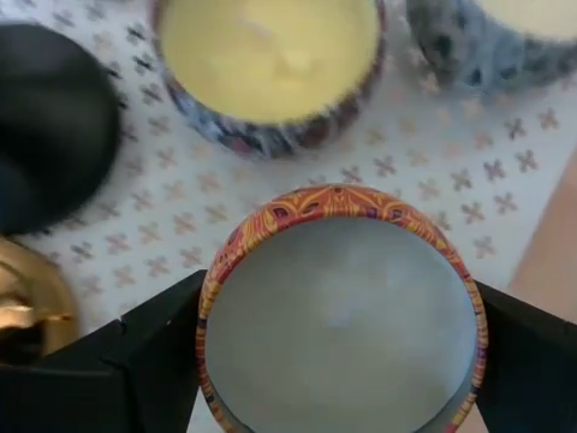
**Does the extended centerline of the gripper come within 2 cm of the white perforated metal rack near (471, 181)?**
no

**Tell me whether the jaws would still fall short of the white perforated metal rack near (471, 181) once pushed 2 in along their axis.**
no

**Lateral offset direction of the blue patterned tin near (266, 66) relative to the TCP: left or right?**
Left, I think.

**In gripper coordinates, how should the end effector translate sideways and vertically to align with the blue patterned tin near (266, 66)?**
Move the gripper 1.8 cm to the left and 5.9 cm up.

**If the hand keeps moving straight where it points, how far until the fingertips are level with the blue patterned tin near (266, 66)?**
That'd be 1.5 cm.

